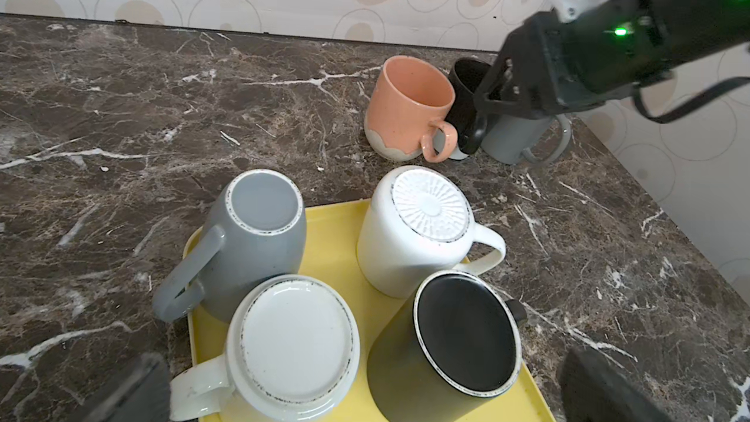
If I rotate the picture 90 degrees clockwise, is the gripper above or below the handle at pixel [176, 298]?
below
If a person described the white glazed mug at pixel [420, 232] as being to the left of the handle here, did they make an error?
yes
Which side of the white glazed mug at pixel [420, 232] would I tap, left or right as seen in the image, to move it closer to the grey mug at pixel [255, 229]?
right
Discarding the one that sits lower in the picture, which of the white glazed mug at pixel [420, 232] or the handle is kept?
the white glazed mug
